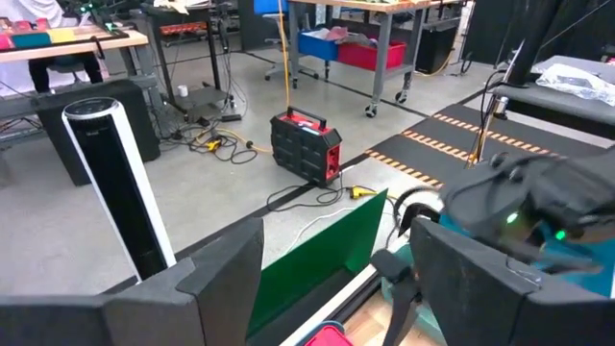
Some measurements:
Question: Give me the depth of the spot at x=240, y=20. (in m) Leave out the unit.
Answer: 4.86

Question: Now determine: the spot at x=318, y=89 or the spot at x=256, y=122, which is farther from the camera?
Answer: spot at x=318, y=89

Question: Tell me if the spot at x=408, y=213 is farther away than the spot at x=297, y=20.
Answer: no

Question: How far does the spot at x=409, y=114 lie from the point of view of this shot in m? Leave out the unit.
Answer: 3.23

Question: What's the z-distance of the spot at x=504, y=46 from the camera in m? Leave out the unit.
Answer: 4.58

